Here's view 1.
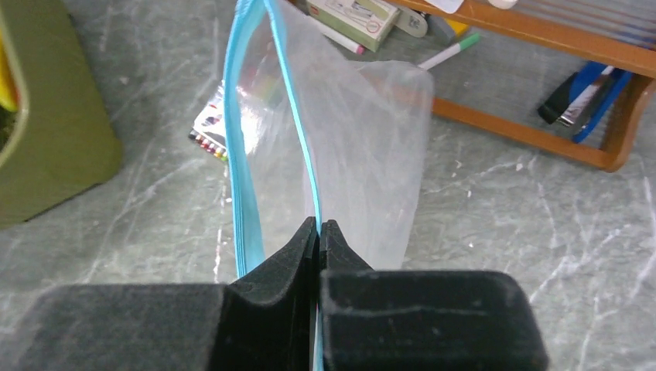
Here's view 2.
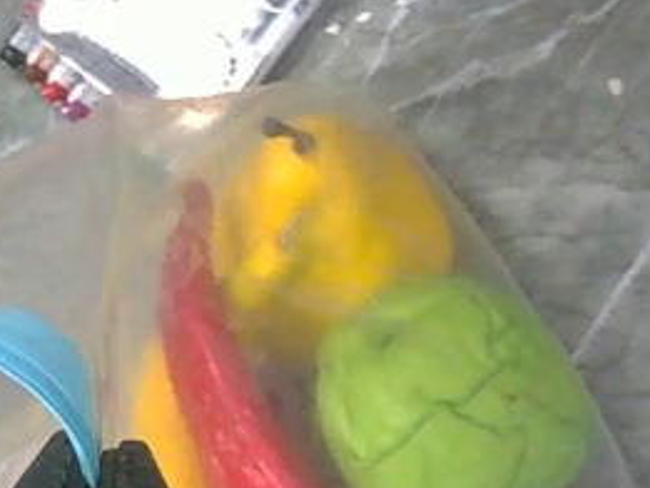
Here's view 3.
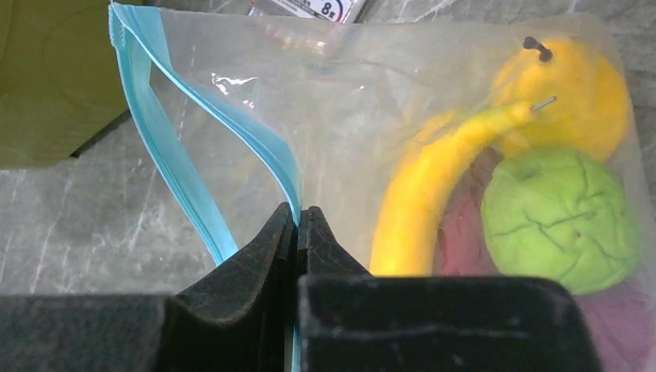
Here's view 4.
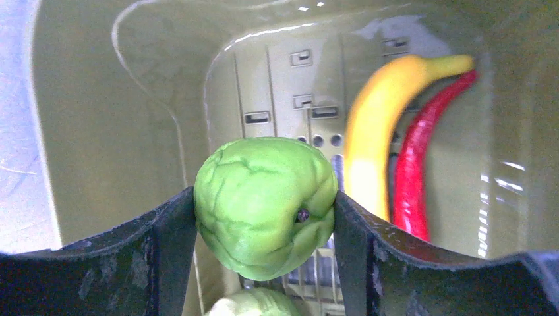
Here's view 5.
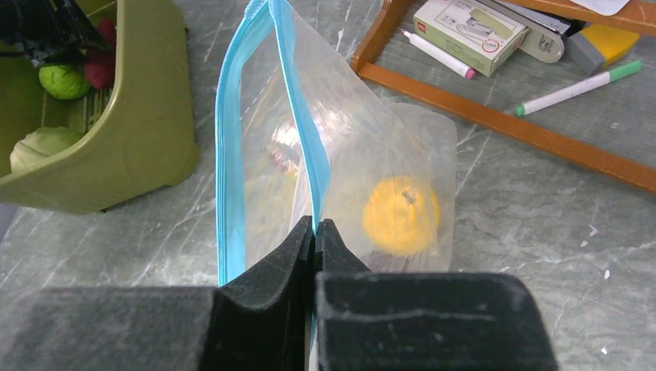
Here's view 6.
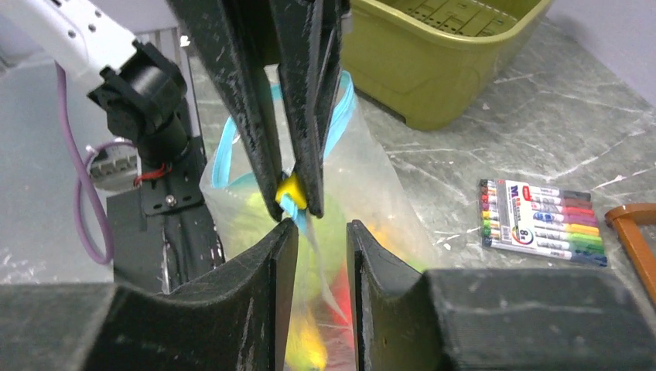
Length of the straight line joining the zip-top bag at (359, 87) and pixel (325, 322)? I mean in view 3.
31.2 centimeters
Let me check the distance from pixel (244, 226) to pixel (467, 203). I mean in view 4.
20.3 centimeters
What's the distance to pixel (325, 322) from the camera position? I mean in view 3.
3.4 centimeters
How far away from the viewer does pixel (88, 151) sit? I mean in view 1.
42.7 centimeters
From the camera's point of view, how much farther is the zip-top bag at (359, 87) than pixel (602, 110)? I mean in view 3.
9.0 centimeters
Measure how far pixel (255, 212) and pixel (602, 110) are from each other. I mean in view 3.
26.7 centimeters
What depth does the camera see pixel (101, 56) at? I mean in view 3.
38.3 centimeters
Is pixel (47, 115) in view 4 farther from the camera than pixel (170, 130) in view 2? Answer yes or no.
no
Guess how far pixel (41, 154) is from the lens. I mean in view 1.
36.1 centimeters
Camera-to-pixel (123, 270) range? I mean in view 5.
50.2 centimeters
